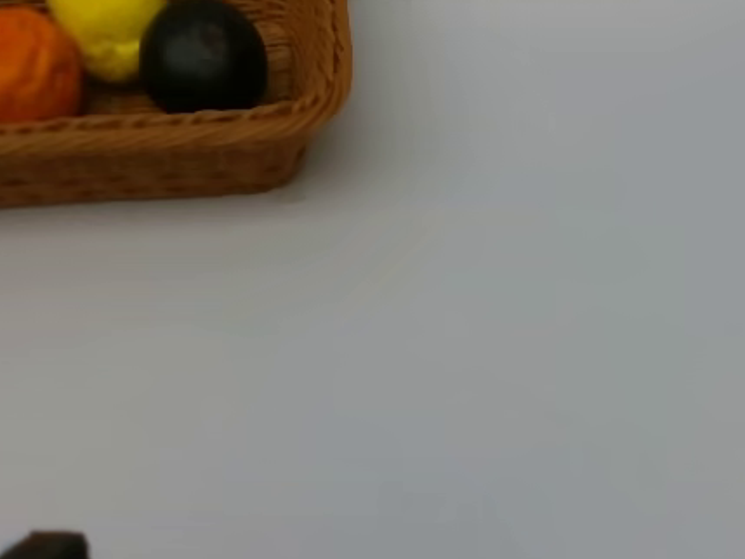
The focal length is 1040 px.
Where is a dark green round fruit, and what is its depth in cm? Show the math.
Position in the image: (204, 56)
Endpoints: (141, 54), (264, 54)
Apparent size = 264 - 141 = 123 px
Physical size ≈ 6.0 cm
Depth = focal length × physical size / apparent size = 1040 × 6.0 / 123 = 50.7 cm
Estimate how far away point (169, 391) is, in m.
0.450
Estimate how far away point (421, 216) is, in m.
0.522
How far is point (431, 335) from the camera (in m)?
0.469
